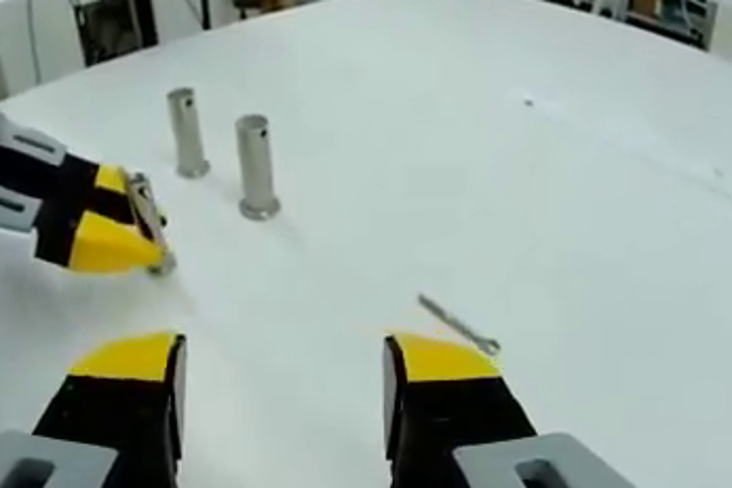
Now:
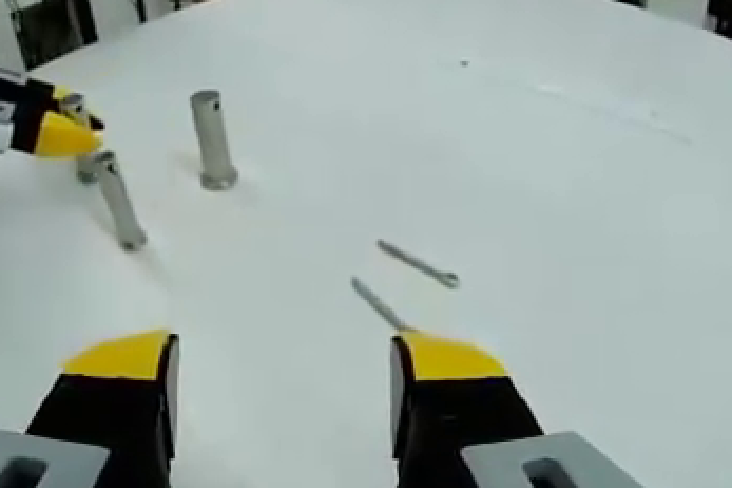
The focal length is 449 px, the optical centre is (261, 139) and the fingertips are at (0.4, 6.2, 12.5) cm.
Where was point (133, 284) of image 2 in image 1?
[159, 309]
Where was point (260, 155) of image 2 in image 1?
[305, 186]
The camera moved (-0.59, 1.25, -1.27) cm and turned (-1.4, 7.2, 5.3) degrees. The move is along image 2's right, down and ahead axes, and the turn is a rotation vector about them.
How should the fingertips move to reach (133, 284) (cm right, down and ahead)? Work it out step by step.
In image 1: (159, 309)
Lens distortion: too large to triangulate
Depth by eye ≈ 23.2 cm
Right of the camera ≈ -7.1 cm
Down from the camera ≈ 8.0 cm
From the fingertips = (right, down, depth) - fingertips = (-7.1, 8.0, 23.2) - (0.4, 6.2, 12.5) = (-7.5, 1.8, 10.7) cm
Is that point where the fingertips would close? no
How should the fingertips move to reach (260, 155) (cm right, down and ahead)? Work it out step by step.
In image 1: (305, 186)
Lens distortion: small
With the camera's turn undone = (305, 186) rotated by (1.4, -7.2, -5.3) degrees = (252, 173)
Disparity in y = 173 - 155 = 18 px
Pixels from centre = 173 - 139 = 34 px
Depth = (focal length * move down - pixels from centre * move ahead) / disparity = (449 * 1.25 - 34 * (-1.27)) / 18 = (561.25 - (-43.18)) / 18 = 604.43 / 18 = 33.6 cm
Right of the camera = (x - centre x) * depth / focal length = (260 - 261) * 33.6 / 449 = -0.1 cm
Down from the camera = (y - centre y) * depth / focal length = (155 - 139) * 33.6 / 449 = 1.2 cm
From the fingertips = (right, down, depth) - fingertips = (-0.1, 1.2, 33.6) - (0.4, 6.2, 12.5) = (-0.5, -5.0, 21.1) cm
Is that point where the fingertips would close? no
